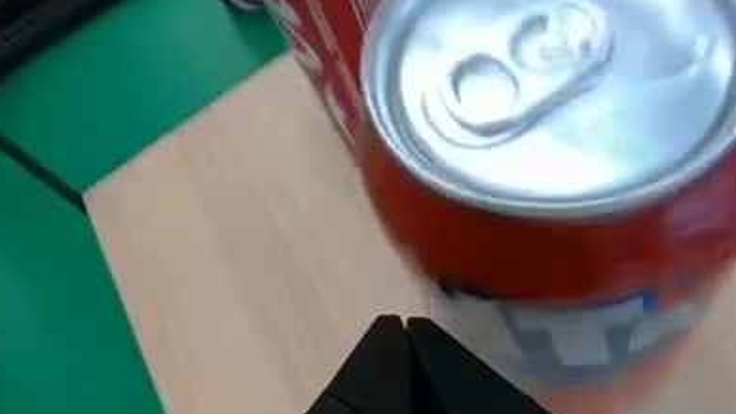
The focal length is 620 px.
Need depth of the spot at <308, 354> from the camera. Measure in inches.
It's 8.0in away.

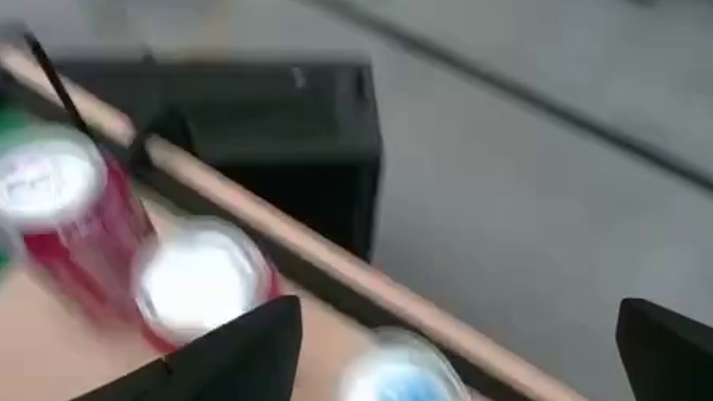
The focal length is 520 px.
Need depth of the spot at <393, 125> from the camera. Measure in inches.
It's 64.3in away.

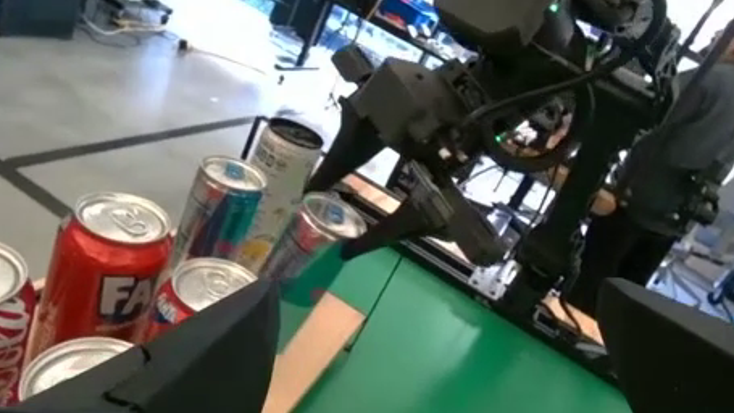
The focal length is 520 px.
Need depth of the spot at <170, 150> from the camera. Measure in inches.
It's 106.0in away.

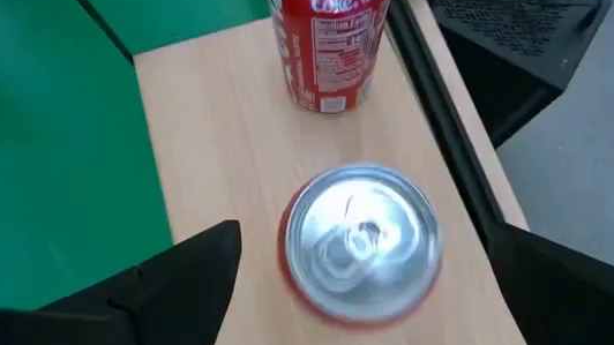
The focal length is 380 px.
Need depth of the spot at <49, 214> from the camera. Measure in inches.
It's 12.5in away.

